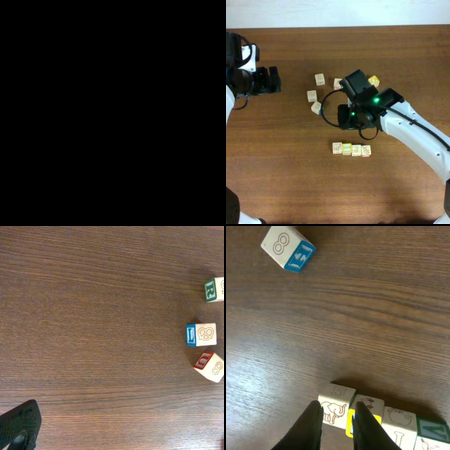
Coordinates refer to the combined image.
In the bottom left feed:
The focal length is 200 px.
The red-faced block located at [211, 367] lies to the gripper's right.
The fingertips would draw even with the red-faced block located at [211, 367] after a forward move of 15.9 centimeters.
